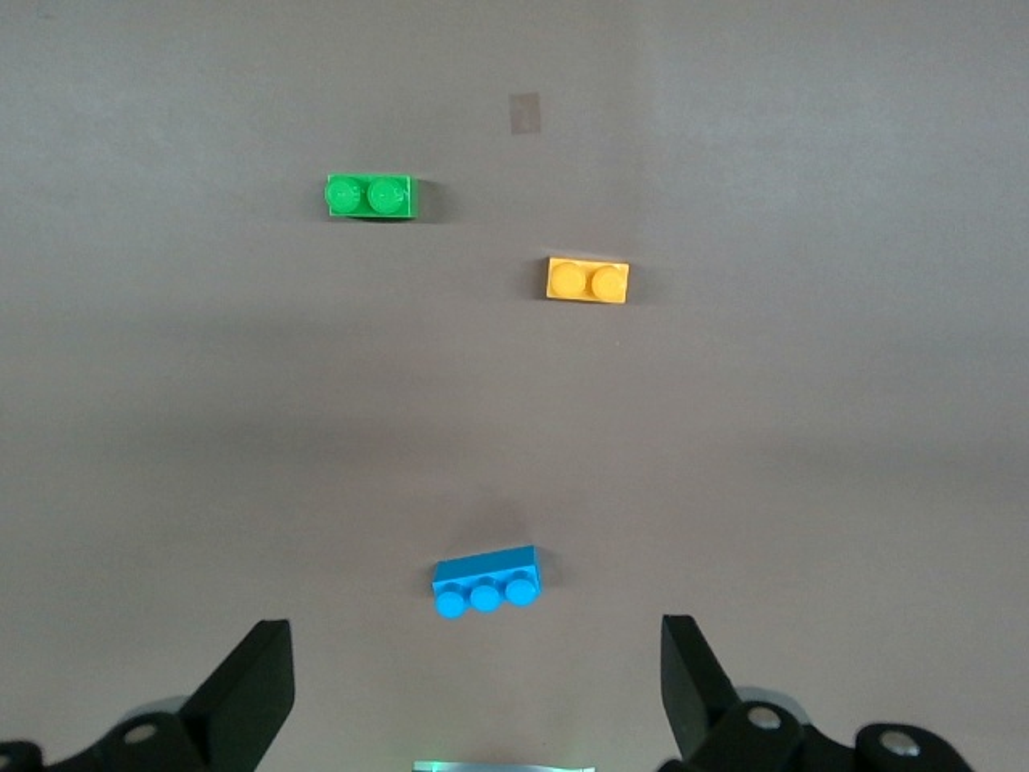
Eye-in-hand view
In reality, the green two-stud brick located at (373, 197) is 30 mm wide.
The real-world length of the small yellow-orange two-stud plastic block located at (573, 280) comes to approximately 60 mm.
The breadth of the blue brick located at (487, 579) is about 52 mm.
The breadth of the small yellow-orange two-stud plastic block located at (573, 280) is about 30 mm.
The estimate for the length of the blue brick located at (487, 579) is 94 mm.
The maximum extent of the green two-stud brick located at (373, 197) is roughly 68 mm.
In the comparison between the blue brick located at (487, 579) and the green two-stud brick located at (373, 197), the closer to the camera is the green two-stud brick.
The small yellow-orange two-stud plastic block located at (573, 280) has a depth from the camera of 485 mm.
